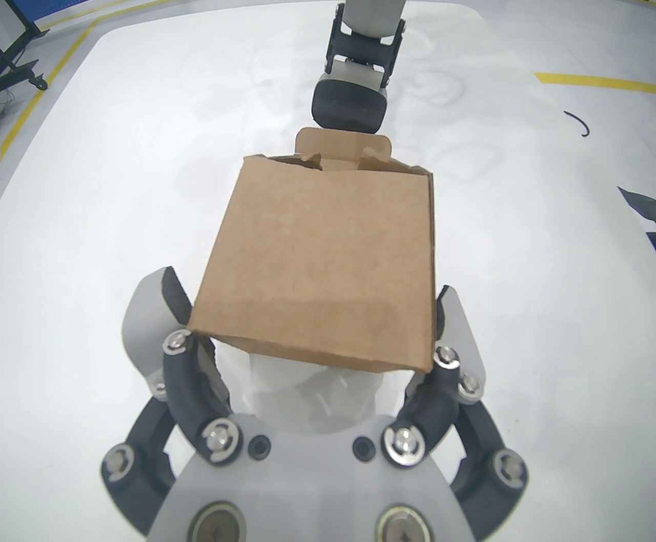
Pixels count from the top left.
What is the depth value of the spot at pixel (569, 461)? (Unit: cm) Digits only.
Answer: 12.0
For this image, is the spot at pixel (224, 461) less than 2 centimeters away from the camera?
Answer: No.
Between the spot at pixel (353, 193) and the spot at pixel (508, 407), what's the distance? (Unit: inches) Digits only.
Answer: 5.9
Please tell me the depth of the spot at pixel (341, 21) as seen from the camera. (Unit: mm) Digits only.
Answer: 153
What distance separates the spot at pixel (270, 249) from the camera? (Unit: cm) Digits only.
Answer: 8.6
